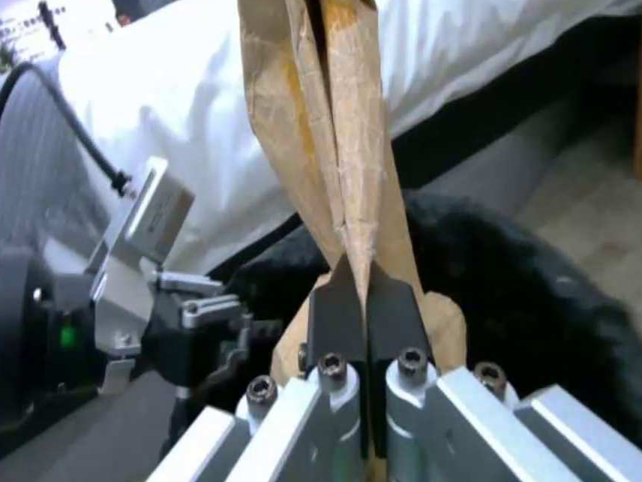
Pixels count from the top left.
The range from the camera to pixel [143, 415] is 0.663 m.
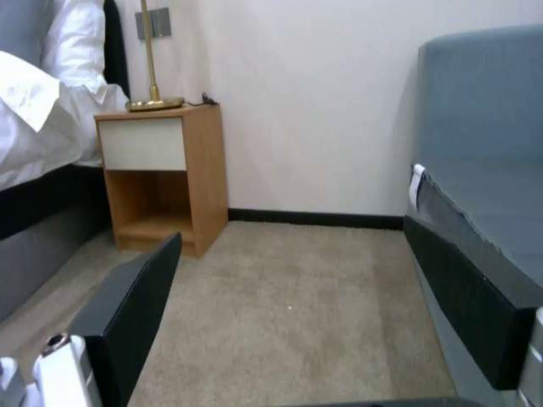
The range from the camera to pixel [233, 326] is 0.788 m.
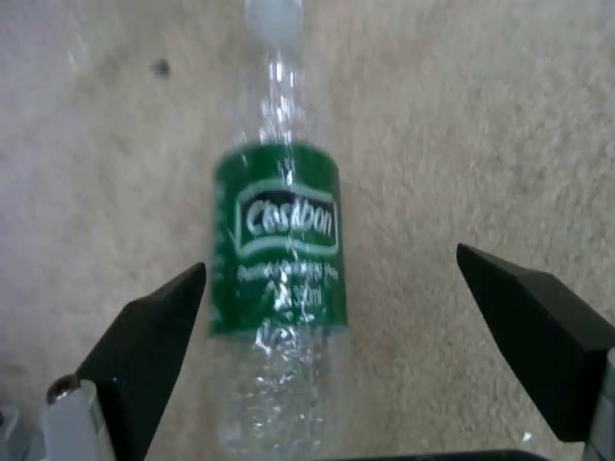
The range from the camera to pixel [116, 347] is 0.077 m.
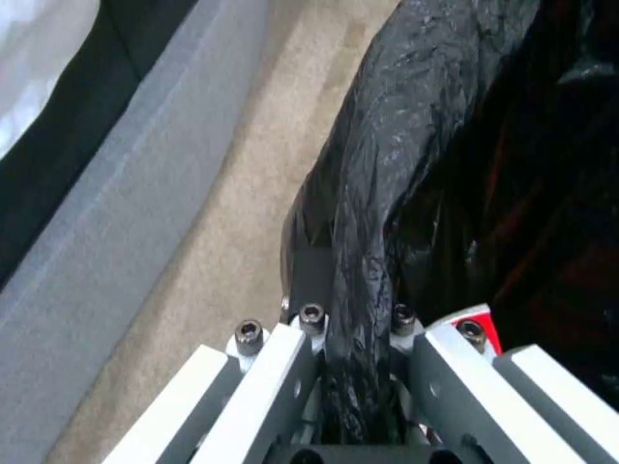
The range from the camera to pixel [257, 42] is 0.663 m.
